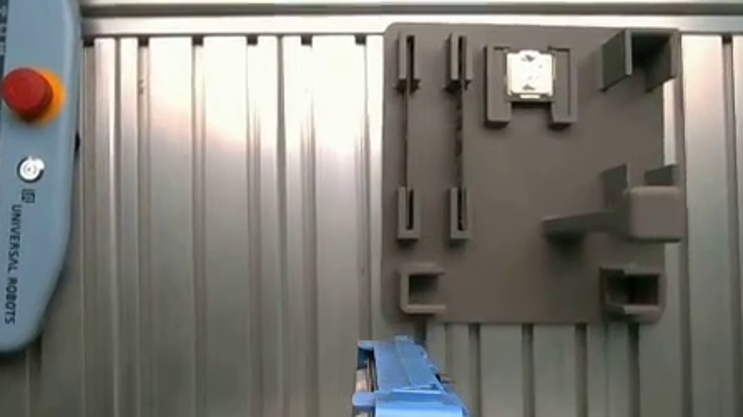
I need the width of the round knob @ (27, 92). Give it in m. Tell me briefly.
Something like 0.030 m.
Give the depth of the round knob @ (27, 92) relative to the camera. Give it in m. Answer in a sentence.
The camera is 0.421 m from the round knob @ (27, 92).
